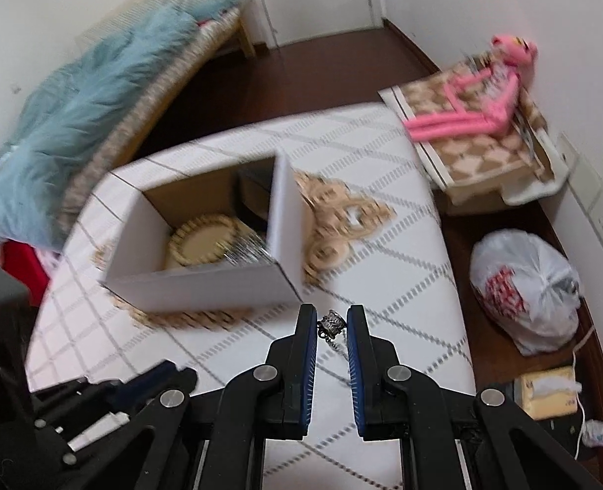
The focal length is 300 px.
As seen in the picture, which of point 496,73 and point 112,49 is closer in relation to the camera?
point 496,73

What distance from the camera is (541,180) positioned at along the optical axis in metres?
0.511

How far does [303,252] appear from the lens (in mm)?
283

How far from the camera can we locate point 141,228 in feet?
0.995

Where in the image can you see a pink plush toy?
(485,107)

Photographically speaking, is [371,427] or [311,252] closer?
[371,427]

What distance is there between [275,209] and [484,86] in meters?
0.766

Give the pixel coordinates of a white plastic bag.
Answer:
[525,290]

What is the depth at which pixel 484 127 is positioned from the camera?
1.992 ft

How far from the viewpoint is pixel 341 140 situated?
0.367 m

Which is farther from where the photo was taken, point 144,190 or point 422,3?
point 422,3

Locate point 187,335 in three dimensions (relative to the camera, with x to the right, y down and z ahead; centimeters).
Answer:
(-10.8, 8.5, 26.4)

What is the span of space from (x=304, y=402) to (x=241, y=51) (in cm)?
261.7

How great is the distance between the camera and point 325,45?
1840 mm

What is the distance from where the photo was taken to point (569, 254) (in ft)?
1.647

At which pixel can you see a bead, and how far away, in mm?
(330, 323), 133 mm

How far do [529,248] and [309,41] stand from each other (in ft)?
7.277

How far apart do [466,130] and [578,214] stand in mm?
340

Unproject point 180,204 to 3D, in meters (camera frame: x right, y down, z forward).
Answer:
(-0.138, -0.044, 0.325)

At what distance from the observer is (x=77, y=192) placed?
58.0 centimetres
